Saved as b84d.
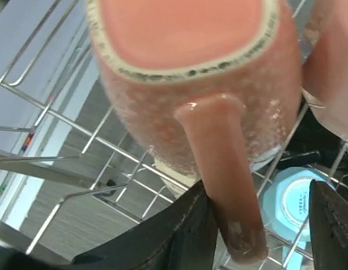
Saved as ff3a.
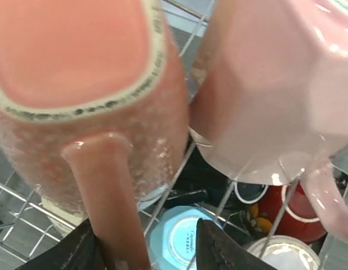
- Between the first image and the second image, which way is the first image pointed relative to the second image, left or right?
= left
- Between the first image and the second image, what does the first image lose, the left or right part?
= right
